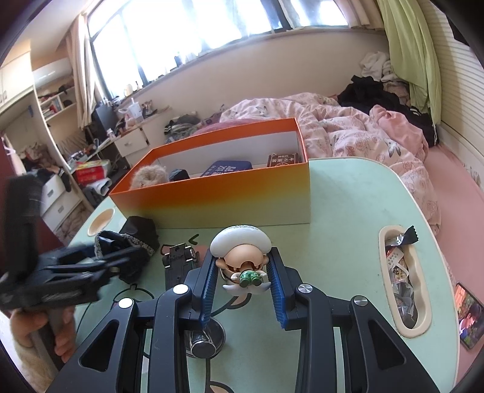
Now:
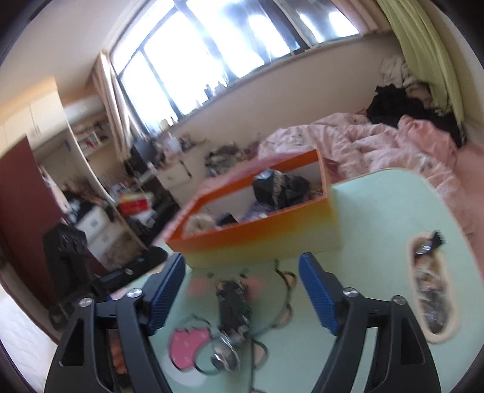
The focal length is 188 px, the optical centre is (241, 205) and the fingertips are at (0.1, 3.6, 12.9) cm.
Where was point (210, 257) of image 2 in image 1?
[158, 215]
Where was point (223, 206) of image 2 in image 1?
[178, 163]
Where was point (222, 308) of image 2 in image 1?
[168, 279]
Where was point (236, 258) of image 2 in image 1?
[188, 220]
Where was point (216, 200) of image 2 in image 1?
[171, 155]
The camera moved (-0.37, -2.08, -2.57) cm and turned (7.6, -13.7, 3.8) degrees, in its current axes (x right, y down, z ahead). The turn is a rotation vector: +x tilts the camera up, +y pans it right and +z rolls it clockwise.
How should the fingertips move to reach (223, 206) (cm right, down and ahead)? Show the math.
Same point in image 1: (178, 163)
Lens distortion: too large to triangulate
Depth: about 34.9 cm
Right of the camera: about -3.5 cm
Down from the camera: about 0.1 cm
Offset = (right, down, depth) - fingertips = (-3.5, 0.1, 34.9) - (0.1, 3.6, 12.9) = (-3.6, -3.5, 22.0) cm
Would closing now pinch that exact spot? no
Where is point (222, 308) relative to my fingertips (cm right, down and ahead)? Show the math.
Same point in image 1: (168, 279)
Lens distortion: too large to triangulate
Depth: about 16.2 cm
Right of the camera: about -1.9 cm
Down from the camera: about 10.0 cm
Offset = (right, down, depth) - fingertips = (-1.9, 10.0, 16.2) - (0.1, 3.6, 12.9) = (-2.0, 6.4, 3.3) cm
Would closing now pinch that exact spot? no
